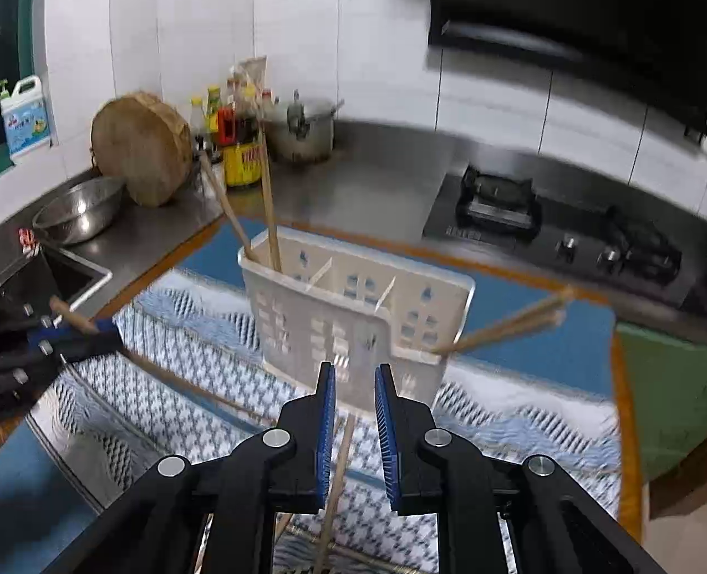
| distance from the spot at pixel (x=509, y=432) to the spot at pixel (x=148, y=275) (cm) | 59 |
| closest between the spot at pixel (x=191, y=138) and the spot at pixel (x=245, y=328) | spot at pixel (x=245, y=328) |
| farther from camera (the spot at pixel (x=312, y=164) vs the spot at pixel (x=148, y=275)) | spot at pixel (x=312, y=164) |
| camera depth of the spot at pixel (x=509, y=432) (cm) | 30 |
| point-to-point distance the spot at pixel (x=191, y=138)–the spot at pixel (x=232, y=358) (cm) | 57 |
